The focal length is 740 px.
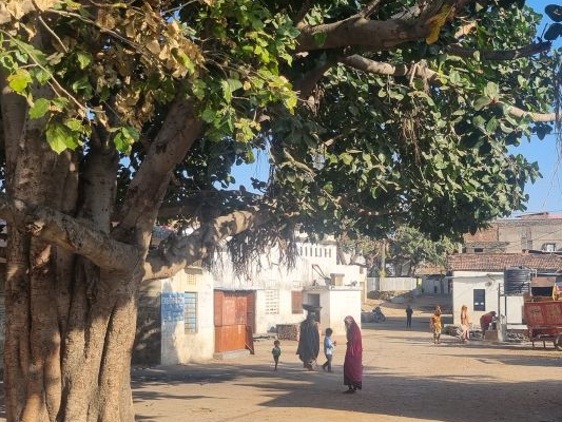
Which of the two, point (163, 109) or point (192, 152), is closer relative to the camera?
point (163, 109)

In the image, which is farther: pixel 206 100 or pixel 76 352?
pixel 76 352

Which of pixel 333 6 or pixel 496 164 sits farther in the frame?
pixel 496 164

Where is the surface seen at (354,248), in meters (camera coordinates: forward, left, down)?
(50.83, -5.07, 2.57)

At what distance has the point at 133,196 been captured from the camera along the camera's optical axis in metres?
8.66

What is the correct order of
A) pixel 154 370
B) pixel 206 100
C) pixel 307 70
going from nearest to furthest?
pixel 206 100
pixel 307 70
pixel 154 370

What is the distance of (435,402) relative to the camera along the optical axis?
43.7 ft

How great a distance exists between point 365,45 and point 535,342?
2455 cm

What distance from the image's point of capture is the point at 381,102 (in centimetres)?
1022

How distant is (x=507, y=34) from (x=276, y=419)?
6.75m

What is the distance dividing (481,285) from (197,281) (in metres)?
19.9

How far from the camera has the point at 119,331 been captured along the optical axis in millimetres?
8893

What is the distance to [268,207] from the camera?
1237 cm

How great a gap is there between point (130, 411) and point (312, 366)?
12.3m

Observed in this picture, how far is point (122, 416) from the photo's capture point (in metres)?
9.07

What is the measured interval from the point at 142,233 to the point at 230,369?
12.7 m

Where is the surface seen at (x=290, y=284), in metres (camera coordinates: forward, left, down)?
(36.61, -0.49, 3.60)

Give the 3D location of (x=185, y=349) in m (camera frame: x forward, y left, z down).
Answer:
(22.78, 2.85, 4.18)

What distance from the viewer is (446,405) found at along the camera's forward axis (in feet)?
42.3

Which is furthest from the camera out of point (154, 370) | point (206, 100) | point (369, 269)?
point (369, 269)

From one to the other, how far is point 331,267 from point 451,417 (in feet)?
111

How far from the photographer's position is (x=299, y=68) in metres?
8.48

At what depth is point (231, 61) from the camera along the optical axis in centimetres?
720
